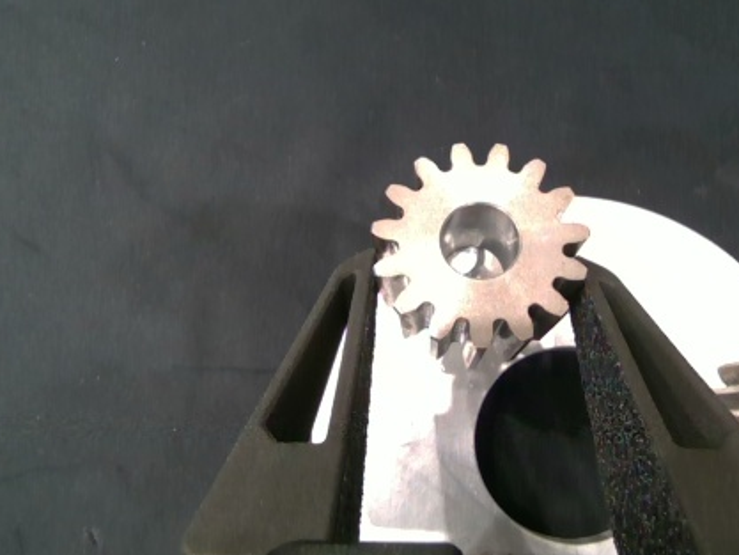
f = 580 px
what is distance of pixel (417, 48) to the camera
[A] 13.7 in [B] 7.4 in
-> [B]
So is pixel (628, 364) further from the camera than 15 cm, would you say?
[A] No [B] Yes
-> [A]
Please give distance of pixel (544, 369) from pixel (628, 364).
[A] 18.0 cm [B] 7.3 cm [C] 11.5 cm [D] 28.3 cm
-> [B]
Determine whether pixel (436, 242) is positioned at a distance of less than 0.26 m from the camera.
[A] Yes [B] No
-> [A]
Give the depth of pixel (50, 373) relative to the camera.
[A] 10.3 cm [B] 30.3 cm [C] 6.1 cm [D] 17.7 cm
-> [D]
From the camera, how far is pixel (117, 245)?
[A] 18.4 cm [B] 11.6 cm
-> [A]
